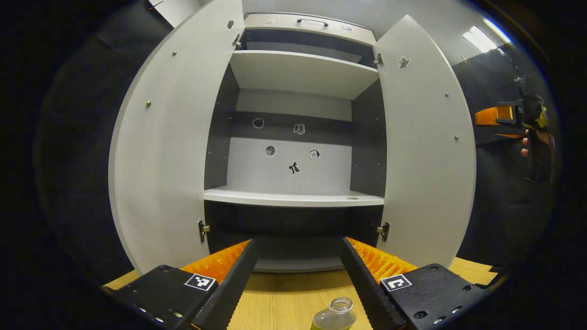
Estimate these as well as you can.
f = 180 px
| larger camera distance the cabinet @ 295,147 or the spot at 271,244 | cabinet @ 295,147 |
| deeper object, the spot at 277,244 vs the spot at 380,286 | spot at 277,244 |
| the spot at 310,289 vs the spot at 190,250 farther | spot at 310,289 |
